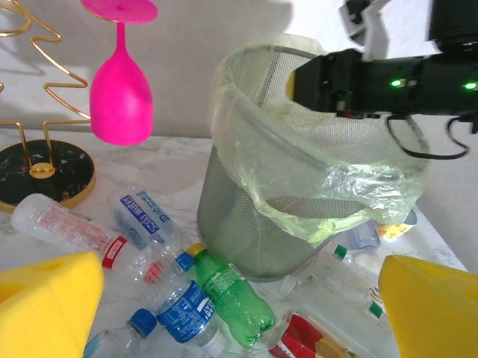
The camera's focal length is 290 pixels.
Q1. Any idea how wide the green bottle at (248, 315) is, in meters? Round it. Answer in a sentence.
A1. The real width of the green bottle at (248, 315) is roughly 0.05 m.

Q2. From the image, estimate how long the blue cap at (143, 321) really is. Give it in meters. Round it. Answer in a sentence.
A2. In the real world, the longest dimension of the blue cap at (143, 321) is about 0.03 m.

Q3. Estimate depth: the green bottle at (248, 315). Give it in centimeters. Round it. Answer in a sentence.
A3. The green bottle at (248, 315) appears at a camera distance of 38 cm.

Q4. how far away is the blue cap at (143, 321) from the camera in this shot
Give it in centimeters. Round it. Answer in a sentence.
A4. The depth of the blue cap at (143, 321) is 35 cm.

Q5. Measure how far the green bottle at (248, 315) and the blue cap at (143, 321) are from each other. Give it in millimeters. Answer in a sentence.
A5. The direct distance between the green bottle at (248, 315) and the blue cap at (143, 321) works out to 130 mm.

